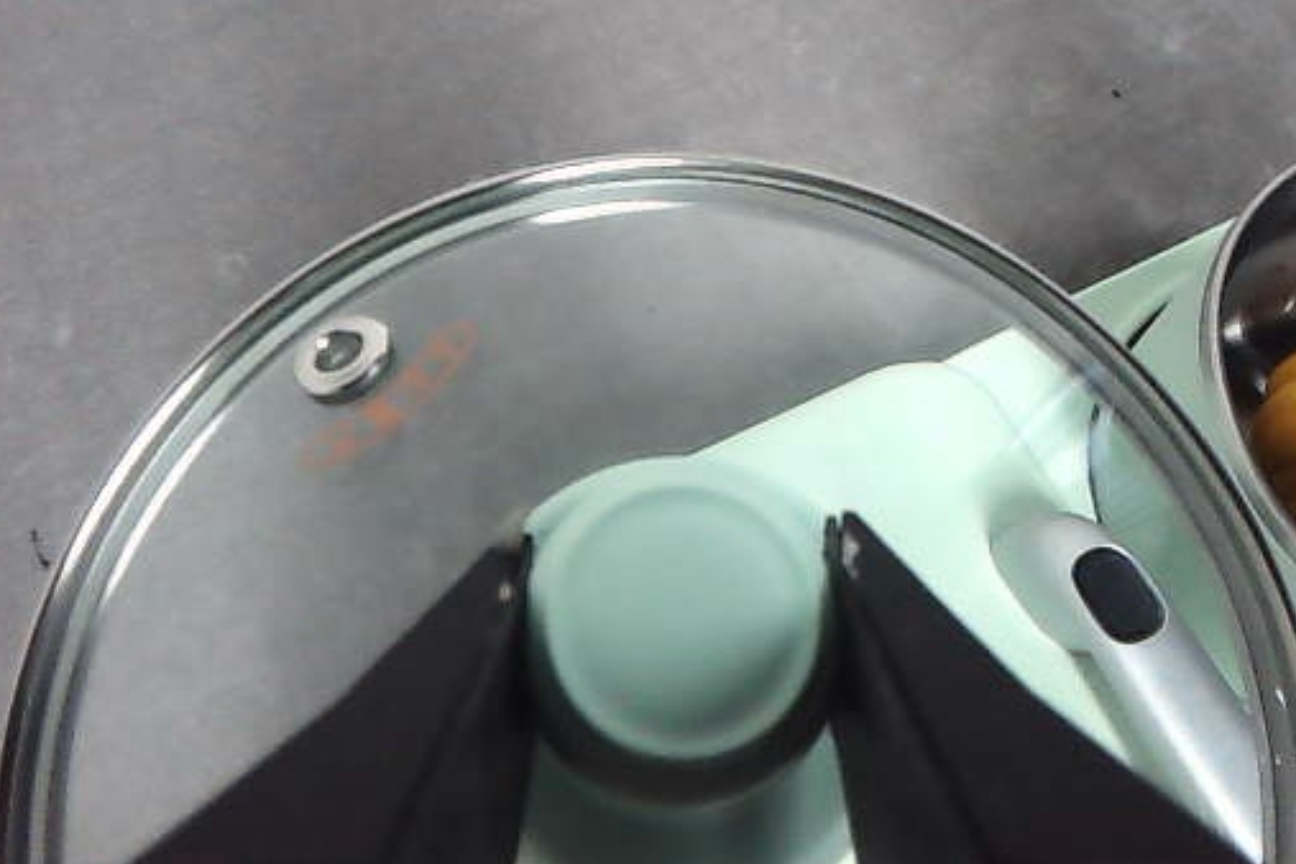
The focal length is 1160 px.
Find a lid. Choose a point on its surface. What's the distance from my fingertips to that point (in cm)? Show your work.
Where the fingertips would meet: pixel (690, 561), depth ~ 12.3 cm
Lid: pixel (272, 522), depth ~ 15.7 cm
Ahead = object depth - fingertip depth = 15.7 - 12.3 = 3.4 cm
Right of the fingertips ~ -5.6 cm
Down from the fingertips ~ 0.3 cm
Total distance = sqrt(ahead**2 + right**2 + down**2) = sqrt(3.4**2 + (-5.6)**2 + 0.3**2) = 6.6 cm
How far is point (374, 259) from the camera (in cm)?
17.6
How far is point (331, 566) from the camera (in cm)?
15.5
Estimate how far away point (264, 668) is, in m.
0.149
